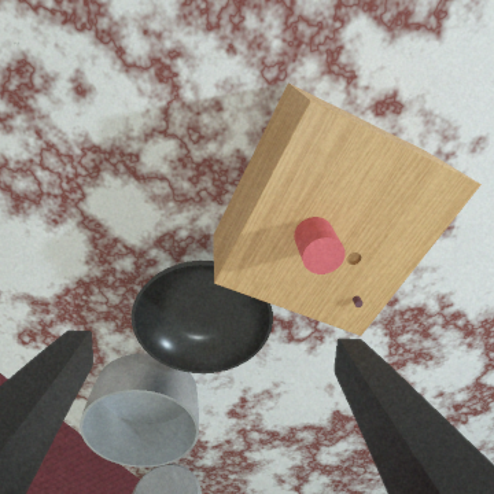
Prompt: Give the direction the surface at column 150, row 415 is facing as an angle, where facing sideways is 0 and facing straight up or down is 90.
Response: Roughly 90°

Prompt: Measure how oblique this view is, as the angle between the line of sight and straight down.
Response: Roughly 29°

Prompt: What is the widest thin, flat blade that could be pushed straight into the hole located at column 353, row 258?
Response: Roughly 1.0 centimetres

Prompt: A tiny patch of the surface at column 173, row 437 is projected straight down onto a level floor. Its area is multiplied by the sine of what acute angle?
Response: Roughly 4°

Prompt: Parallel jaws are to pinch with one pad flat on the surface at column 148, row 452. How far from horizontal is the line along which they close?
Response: Roughly 2°

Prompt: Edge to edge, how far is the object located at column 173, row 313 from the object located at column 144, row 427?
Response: Roughly 1.6 centimetres

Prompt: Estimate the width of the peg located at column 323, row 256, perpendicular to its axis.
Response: Roughly 2.6 centimetres

